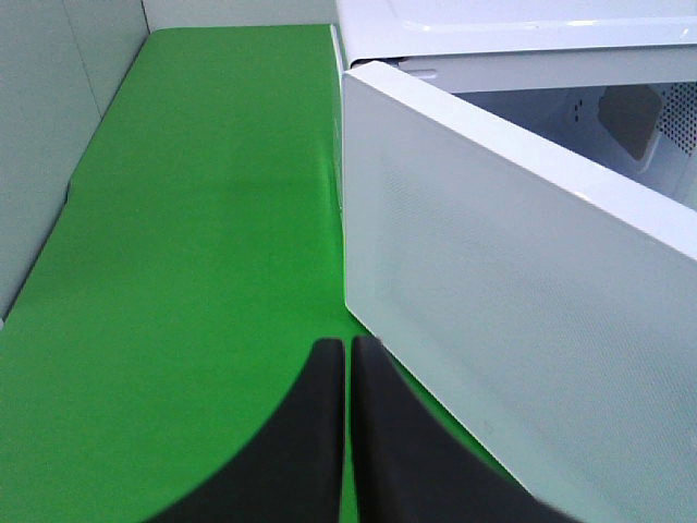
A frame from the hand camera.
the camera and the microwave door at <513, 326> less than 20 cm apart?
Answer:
No.
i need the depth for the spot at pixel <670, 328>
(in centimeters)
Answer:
Estimated at 25 cm.
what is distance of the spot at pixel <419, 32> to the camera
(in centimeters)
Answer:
Estimated at 38 cm.
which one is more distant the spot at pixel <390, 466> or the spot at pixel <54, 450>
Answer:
the spot at pixel <54, 450>
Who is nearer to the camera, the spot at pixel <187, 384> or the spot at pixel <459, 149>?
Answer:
Pretty sure it's the spot at pixel <459, 149>.
